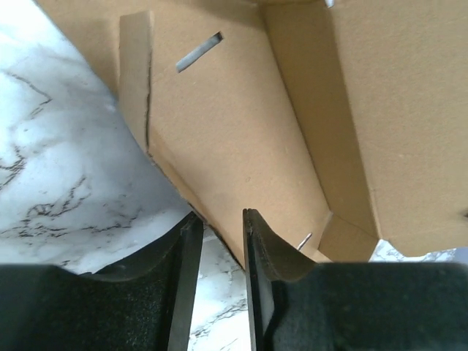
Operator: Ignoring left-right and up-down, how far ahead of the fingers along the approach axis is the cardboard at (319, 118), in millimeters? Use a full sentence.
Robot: Projected onto the approach axis, the distance from the fingertips to the cardboard at (319, 118) comes to 52 mm.
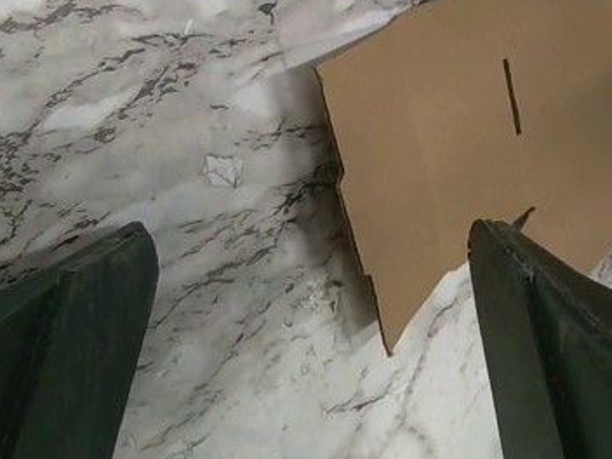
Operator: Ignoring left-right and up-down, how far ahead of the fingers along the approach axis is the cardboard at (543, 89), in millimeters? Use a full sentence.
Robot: Projected onto the approach axis, the distance from the fingertips to the cardboard at (543, 89) comes to 113 mm.
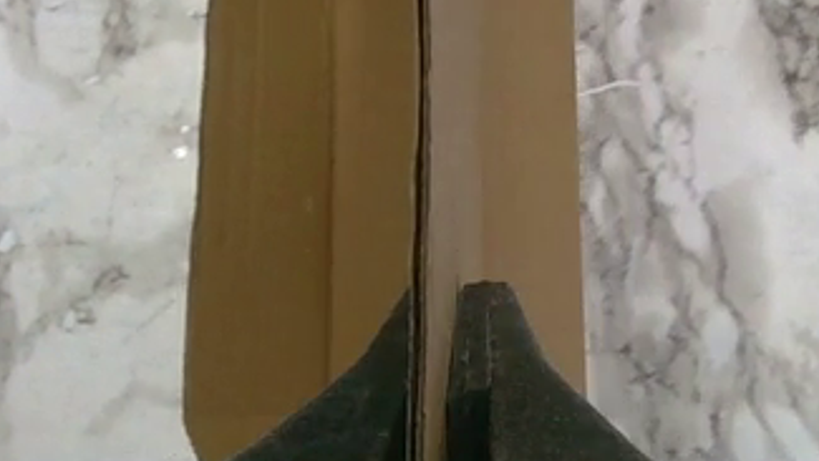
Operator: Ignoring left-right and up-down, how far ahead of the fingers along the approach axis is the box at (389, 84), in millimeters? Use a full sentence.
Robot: Projected onto the approach axis, the distance from the fingertips to the box at (389, 84) comes to 128 mm.
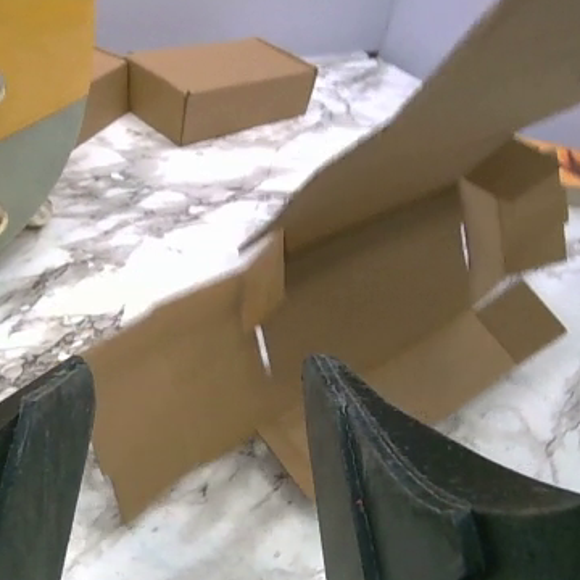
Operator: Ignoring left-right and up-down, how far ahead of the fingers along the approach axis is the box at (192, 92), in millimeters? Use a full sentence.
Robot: Projected onto the approach axis, the distance from the fingertips to the box at (192, 92) comes to 405 mm.
